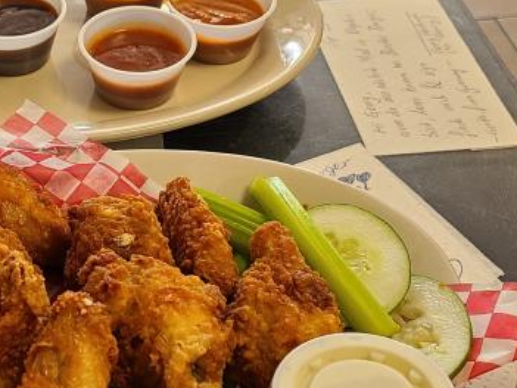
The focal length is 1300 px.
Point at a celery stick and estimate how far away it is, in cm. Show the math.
Pixel: (323, 257)
Endpoints: (258, 177), (386, 335)
Span in the image = sqrt((386 - 258)^2 + (335 - 177)^2) = 203 px
Physical span ≈ 8.8 cm
Depth = focal length * physical span / span in the image = 1300 * 8.8 / 203 = 56.4 cm
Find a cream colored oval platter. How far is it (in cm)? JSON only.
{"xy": [61, 78], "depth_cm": 73.6}
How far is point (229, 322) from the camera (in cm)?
51.4
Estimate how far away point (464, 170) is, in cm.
67.8
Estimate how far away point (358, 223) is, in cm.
57.8
